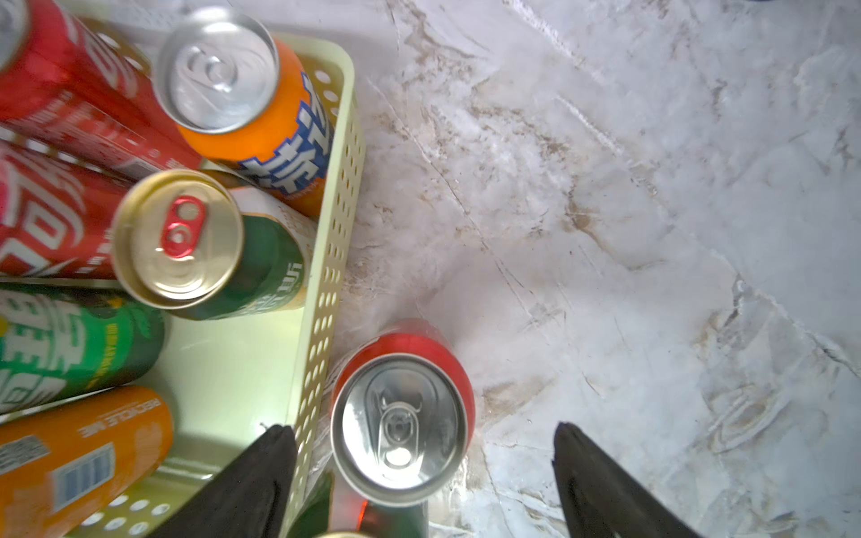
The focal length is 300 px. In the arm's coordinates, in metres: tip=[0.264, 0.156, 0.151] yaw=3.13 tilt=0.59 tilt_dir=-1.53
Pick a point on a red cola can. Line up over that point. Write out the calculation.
Red cola can: at (405, 400)
Going straight down, the gripper lands at: (428, 410)
Error right in the picture ≈ -0.010 m
Error up in the picture ≈ 0.004 m
Picture right, in the arm's axes = (cos(yaw), sin(yaw)) = (cos(3.13), sin(3.13)) = (-1.000, 0.012)
Picture up, in the arm's axes = (-sin(yaw), cos(yaw)) = (-0.012, -1.000)
Move = error right · picture right + error up · picture up = -0.010 · (-1.000, 0.012) + 0.004 · (-0.012, -1.000) = (0.010, -0.004) m
Goal = tip + move = (0.264, 0.156) + (0.010, -0.004) = (0.274, 0.152) m
Distance to move = √(0.010² + (-0.004)²) = 0.011 m
Lined up before moving (within 0.02 m)? 0.011 < 0.02, so yes
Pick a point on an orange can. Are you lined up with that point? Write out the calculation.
Orange can: at (234, 88)
Going straight down, the gripper lands at: (428, 410)
Error right in the picture ≈ -0.084 m
Error up in the picture ≈ 0.126 m
Picture right, in the arm's axes = (cos(yaw), sin(yaw)) = (cos(3.13), sin(3.13)) = (-1.000, 0.012)
Picture up, in the arm's axes = (-sin(yaw), cos(yaw)) = (-0.012, -1.000)
Move = error right · picture right + error up · picture up = -0.084 · (-1.000, 0.012) + 0.126 · (-0.012, -1.000) = (0.082, -0.127) m
Goal = tip + move = (0.264, 0.156) + (0.082, -0.127) = (0.346, 0.029) m
Distance to move = √(0.082² + (-0.127)²) = 0.151 m
Lined up (within 0.02 m)? 0.151 ≥ 0.02, so no
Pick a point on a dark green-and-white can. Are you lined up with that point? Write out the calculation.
Dark green-and-white can: at (213, 247)
Going straight down, the gripper lands at: (428, 410)
Error right in the picture ≈ -0.089 m
Error up in the picture ≈ 0.061 m
Picture right, in the arm's axes = (cos(yaw), sin(yaw)) = (cos(3.13), sin(3.13)) = (-1.000, 0.012)
Picture up, in the arm's axes = (-sin(yaw), cos(yaw)) = (-0.012, -1.000)
Move = error right · picture right + error up · picture up = -0.089 · (-1.000, 0.012) + 0.061 · (-0.012, -1.000) = (0.088, -0.062) m
Goal = tip + move = (0.264, 0.156) + (0.088, -0.062) = (0.352, 0.094) m
Distance to move = √(0.088² + (-0.062)²) = 0.108 m
Lined up (within 0.02 m)? 0.108 ≥ 0.02, so no
